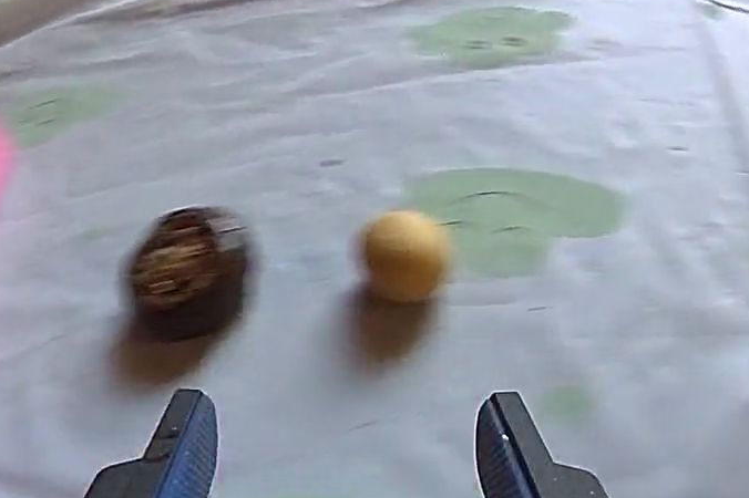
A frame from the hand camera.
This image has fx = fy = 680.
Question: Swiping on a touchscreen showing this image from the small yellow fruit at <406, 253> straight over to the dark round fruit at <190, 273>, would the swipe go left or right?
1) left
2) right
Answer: 1)

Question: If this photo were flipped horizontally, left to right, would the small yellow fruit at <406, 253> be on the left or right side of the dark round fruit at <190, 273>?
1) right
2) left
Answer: 2)

